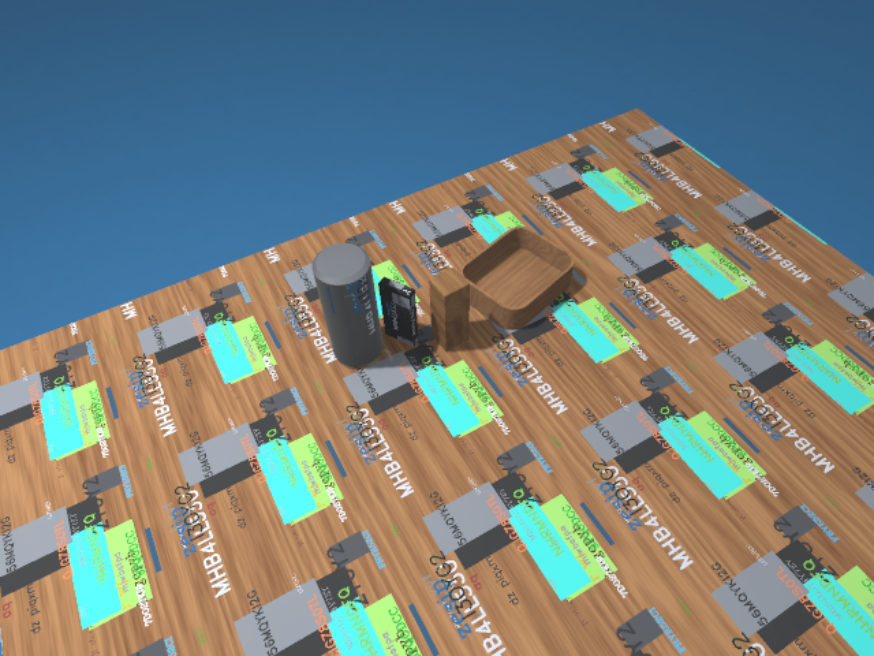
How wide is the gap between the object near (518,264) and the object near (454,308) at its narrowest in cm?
approx. 3.1 centimeters
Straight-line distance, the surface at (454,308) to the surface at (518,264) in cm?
approx. 15.5 centimeters
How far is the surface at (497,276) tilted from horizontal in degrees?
approx. 0°
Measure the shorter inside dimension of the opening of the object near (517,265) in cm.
approx. 8.4 centimeters
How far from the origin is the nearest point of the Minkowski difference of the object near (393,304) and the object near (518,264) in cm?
approx. 7.5 centimeters
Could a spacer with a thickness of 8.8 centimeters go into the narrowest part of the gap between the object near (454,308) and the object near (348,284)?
no
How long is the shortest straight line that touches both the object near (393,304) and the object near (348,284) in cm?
approx. 0.7 centimeters
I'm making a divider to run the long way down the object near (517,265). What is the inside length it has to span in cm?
approx. 10.6 centimeters
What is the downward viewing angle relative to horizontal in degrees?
approx. 51°
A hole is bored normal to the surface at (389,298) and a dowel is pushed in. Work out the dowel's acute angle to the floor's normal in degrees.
approx. 90°
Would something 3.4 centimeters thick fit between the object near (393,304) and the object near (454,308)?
no
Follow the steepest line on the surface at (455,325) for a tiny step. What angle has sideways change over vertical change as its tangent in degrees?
approx. 0°
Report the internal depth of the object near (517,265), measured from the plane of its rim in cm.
approx. 3.1 centimeters
